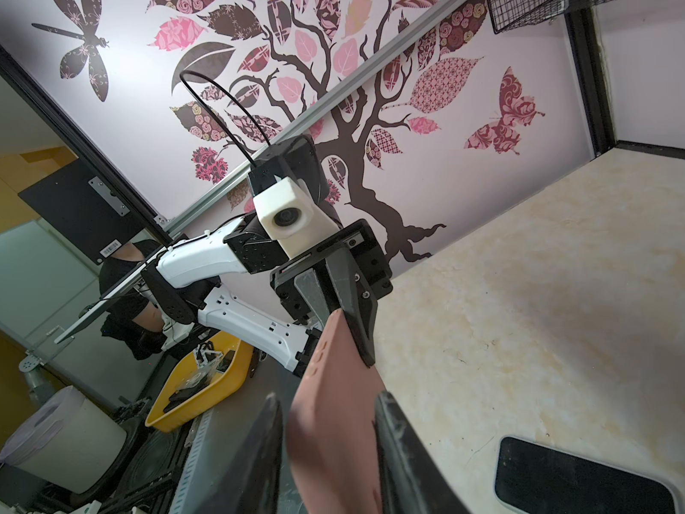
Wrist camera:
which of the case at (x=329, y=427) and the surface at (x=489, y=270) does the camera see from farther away surface at (x=489, y=270)
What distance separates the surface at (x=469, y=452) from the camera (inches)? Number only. 16.3
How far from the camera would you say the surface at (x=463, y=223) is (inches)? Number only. 31.8
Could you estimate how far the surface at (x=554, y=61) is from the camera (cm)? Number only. 65.4
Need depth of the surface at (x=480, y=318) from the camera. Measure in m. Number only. 0.553
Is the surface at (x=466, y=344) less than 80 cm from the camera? Yes.
